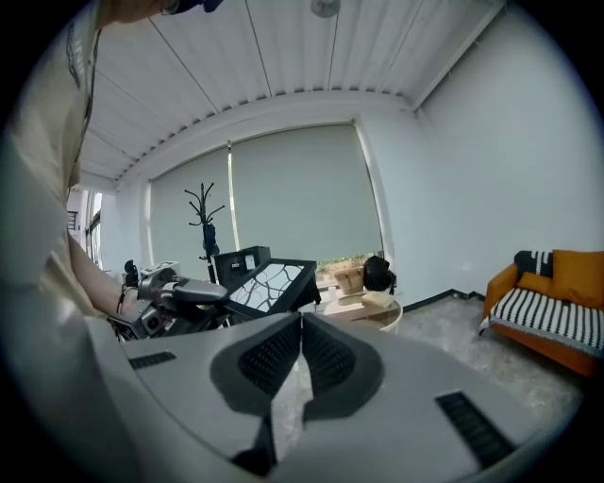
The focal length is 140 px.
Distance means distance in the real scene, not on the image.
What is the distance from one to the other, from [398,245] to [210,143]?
2.75 metres

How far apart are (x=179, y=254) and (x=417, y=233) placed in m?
3.08

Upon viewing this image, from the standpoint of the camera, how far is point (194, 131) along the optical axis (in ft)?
4.52

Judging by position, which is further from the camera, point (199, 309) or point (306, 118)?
point (306, 118)

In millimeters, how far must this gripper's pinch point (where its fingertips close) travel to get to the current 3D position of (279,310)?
80

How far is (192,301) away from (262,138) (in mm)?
2094

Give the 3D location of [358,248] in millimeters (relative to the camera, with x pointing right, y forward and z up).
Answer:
(645, 1596, -83)

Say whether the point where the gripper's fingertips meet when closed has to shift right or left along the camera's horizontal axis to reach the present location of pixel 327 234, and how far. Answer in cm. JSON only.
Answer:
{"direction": "right", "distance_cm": 28.3}

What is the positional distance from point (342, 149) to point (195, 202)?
206.5 cm

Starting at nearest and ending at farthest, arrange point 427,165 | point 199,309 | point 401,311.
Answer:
point 199,309 < point 401,311 < point 427,165

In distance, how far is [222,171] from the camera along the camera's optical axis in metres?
1.64

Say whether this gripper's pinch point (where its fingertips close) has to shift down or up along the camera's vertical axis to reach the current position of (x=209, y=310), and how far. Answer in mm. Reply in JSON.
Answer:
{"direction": "down", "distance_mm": 52}

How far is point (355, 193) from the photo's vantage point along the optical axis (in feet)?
5.23

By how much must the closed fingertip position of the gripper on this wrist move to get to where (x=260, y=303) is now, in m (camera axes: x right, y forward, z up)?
(-0.052, 0.080, -0.034)

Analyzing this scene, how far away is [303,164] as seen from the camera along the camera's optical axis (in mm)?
1607

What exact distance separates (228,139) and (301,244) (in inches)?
69.58

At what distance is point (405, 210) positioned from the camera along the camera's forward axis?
1359 mm

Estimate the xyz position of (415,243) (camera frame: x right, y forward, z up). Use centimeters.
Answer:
(127.0, 136.0, -2.7)

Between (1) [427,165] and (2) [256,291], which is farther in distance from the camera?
(1) [427,165]

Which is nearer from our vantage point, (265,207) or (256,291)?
(256,291)

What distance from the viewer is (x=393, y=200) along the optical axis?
1.36 m

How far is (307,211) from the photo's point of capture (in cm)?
160.9

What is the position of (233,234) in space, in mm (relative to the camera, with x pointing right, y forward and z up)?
(-844, 1639, 86)

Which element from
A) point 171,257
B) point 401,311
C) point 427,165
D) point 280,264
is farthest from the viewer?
point 171,257

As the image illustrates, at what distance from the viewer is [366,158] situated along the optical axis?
1.56 metres

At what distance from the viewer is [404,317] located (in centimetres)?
130.5

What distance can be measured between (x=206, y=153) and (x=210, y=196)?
722 mm
